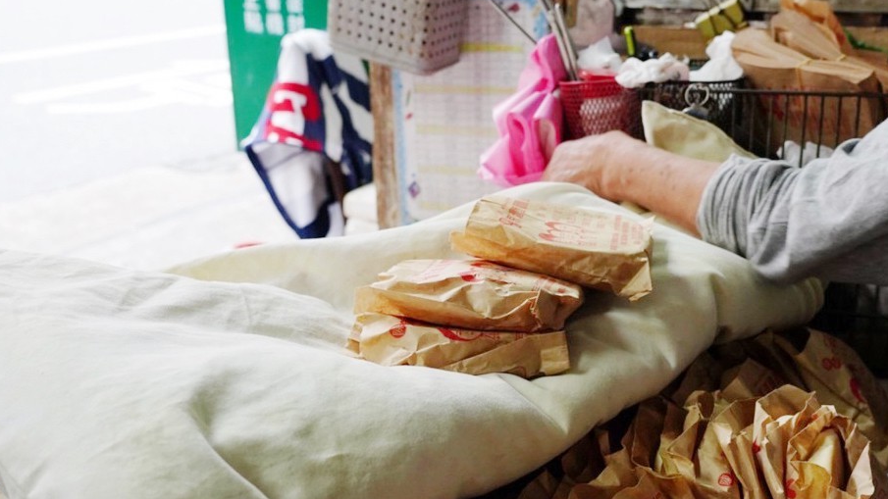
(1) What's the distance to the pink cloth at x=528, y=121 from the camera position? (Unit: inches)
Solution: About 54.6 in
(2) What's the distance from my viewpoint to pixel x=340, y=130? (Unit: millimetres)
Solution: About 1975 mm
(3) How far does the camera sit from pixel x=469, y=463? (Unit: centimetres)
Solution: About 86.1 cm
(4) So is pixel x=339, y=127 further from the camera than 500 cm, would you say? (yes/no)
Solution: No
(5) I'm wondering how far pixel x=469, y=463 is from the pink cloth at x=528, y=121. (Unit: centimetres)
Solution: About 62.3 cm
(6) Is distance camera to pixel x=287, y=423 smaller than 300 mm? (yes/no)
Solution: No
